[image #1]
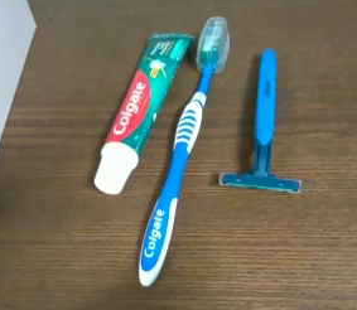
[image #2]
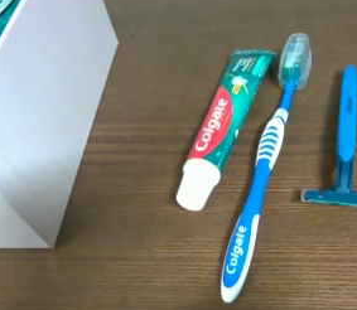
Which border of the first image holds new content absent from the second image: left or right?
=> Right.
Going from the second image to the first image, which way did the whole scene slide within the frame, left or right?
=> Left.
